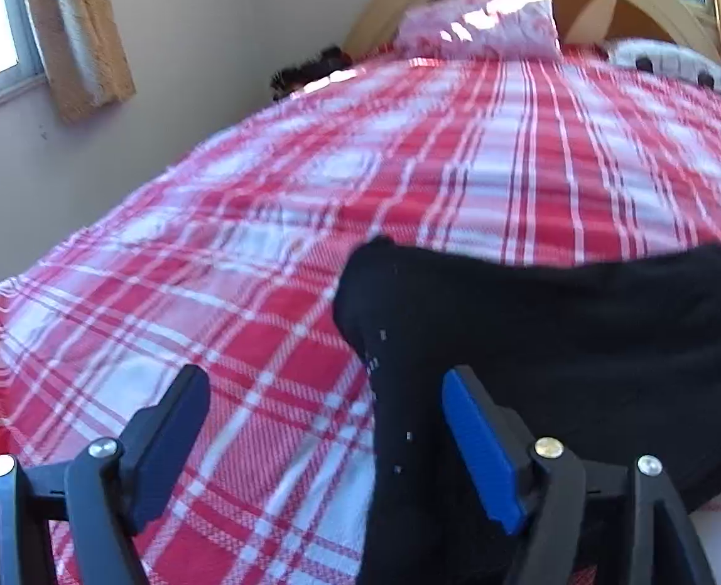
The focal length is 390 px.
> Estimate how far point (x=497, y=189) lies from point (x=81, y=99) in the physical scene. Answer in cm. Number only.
121.6
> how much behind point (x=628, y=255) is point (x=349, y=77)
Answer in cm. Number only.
67.3
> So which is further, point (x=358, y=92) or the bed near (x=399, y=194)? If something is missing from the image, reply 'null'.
point (x=358, y=92)
